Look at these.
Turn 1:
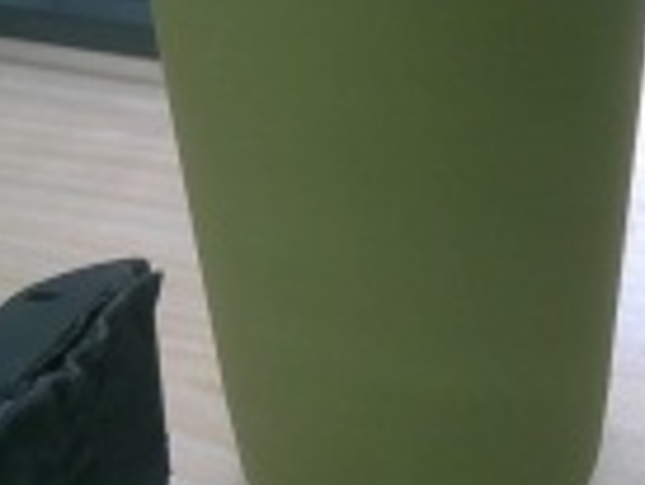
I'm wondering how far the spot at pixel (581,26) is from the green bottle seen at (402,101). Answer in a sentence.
I get 0.9 inches.
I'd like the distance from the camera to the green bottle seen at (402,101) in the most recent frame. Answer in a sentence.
The depth is 4.9 inches.
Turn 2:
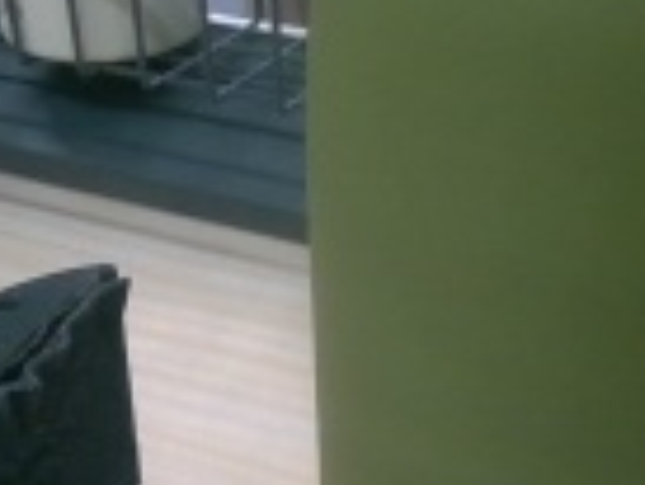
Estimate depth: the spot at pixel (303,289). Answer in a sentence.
That's 13.7 inches.
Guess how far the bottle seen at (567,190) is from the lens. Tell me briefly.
Close to 4.4 inches.
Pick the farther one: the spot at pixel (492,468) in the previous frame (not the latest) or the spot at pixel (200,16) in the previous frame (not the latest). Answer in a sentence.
The spot at pixel (492,468) in the previous frame (not the latest) is farther.
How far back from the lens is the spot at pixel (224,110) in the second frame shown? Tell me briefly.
Close to 16.0 inches.
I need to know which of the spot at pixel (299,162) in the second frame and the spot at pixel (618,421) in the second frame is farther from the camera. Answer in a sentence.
The spot at pixel (299,162) in the second frame sits farther back.
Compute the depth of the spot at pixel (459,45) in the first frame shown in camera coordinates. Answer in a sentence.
It's roughly 4.7 inches from the lens.
